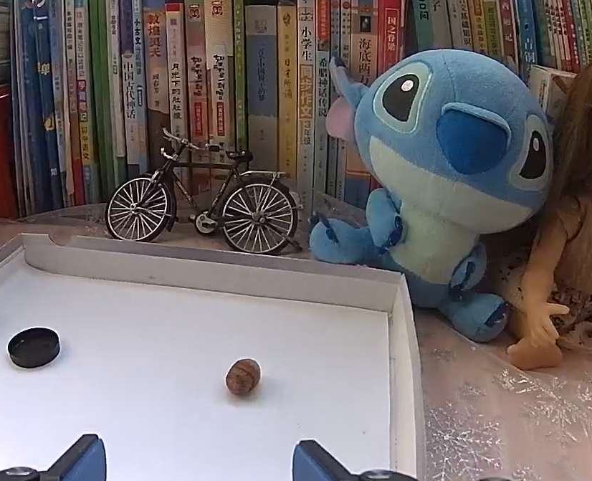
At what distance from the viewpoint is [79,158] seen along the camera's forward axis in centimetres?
48.2

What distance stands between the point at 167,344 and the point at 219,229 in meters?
0.161

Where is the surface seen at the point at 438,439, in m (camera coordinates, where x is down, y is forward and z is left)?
(0.105, 0.272, -0.082)

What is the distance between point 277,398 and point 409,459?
0.089 meters

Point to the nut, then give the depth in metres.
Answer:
(244,374), 0.284 metres

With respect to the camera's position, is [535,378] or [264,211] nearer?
[535,378]

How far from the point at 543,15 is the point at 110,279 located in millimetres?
459

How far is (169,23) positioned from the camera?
441 millimetres

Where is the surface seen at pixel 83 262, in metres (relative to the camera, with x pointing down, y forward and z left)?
(0.014, 0.391, 0.164)

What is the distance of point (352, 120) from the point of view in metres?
0.396

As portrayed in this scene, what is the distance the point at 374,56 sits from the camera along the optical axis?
447mm

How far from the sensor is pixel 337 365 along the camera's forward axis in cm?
32.0

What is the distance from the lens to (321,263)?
0.371 m

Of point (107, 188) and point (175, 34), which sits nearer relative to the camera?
point (175, 34)

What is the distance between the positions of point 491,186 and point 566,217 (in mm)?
76

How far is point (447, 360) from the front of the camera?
336 millimetres

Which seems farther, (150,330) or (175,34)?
(175,34)

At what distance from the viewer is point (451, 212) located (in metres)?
0.353
